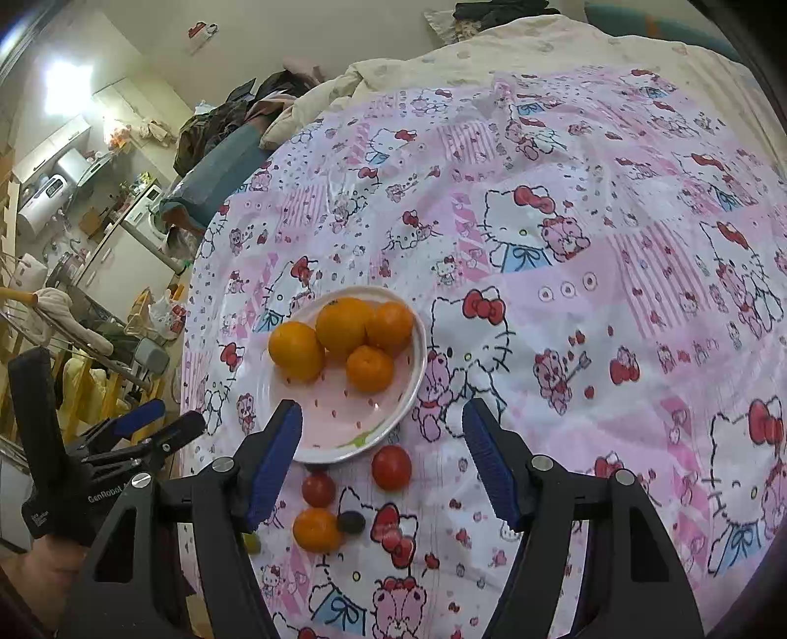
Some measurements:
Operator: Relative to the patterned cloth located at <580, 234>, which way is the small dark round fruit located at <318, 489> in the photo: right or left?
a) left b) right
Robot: a) left
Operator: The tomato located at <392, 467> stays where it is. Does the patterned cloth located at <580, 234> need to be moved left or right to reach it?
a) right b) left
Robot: b) left
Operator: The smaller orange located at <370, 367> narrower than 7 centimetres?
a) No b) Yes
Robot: b) Yes
